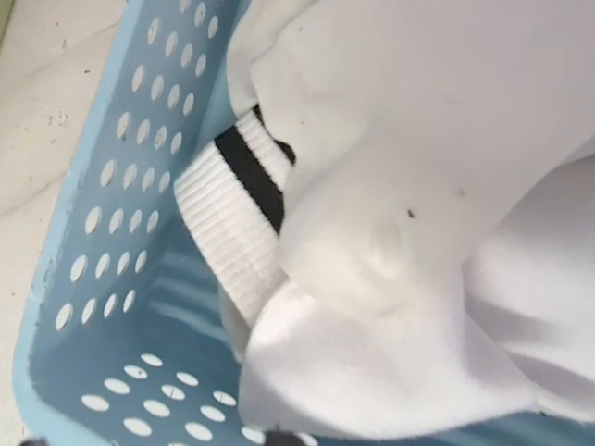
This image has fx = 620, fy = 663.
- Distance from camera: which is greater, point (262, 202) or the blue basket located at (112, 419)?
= point (262, 202)
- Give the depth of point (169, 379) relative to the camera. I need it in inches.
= 8.9
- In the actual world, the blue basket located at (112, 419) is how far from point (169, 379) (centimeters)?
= 4.3
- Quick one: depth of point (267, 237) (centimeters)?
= 22.2
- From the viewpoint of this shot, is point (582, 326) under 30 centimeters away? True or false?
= True
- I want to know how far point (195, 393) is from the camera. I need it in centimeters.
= 22.6
